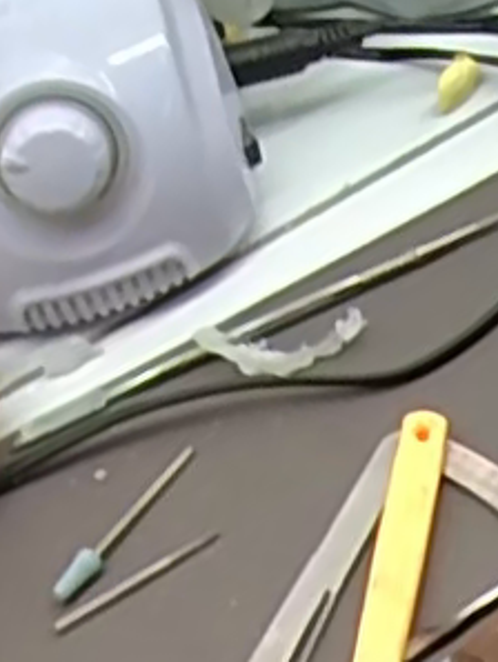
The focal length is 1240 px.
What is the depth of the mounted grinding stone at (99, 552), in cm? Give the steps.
Opposite edges: (186, 446), (60, 606)
True size ~ 5.1 cm
Size in pixels = sqrt((186 - 60)**2 + (606 - 446)**2) = 204 px
Depth = focal length * true size / size in pixels = 1240 * 5.1 / 204 = 31.0 cm
